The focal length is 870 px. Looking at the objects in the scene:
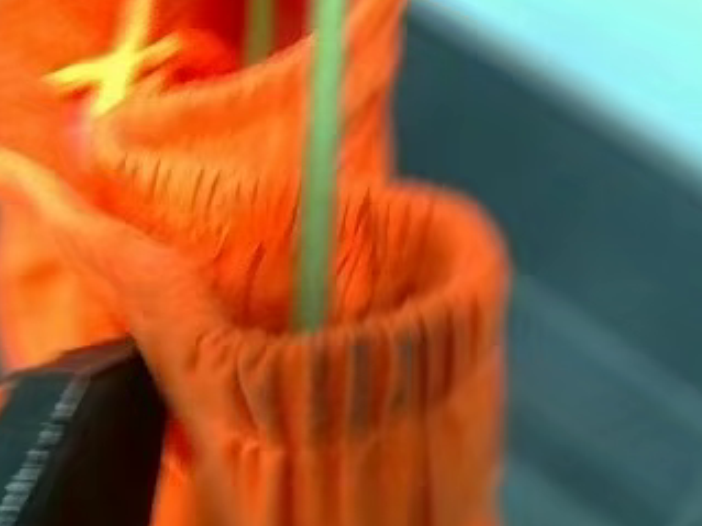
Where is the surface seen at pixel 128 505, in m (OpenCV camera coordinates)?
(-0.021, 0.023, 0.081)

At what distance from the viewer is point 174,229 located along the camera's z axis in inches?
3.83

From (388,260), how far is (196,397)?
0.025 meters

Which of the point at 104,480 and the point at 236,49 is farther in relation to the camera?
the point at 236,49

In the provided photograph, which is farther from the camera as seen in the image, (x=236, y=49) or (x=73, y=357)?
(x=236, y=49)

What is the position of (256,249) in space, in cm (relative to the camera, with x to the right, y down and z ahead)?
(-1.0, -0.1, 9.6)

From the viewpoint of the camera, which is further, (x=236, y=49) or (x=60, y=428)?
(x=236, y=49)

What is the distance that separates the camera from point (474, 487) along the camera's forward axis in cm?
9.1

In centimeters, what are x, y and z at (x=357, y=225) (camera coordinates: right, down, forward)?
(0.1, -0.4, 9.3)

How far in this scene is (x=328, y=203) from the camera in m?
0.093

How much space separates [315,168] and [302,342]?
0.072 feet

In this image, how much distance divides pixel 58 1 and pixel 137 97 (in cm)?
2.5

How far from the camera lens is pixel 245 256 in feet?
0.315

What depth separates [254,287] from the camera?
3.78 inches

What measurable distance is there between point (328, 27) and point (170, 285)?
0.116ft

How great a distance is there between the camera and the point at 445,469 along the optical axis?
0.087 metres

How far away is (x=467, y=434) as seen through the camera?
0.088 m

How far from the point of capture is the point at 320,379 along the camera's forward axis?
0.262ft

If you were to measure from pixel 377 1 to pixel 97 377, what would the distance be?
5.3 centimetres

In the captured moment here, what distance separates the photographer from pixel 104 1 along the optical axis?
0.124 m
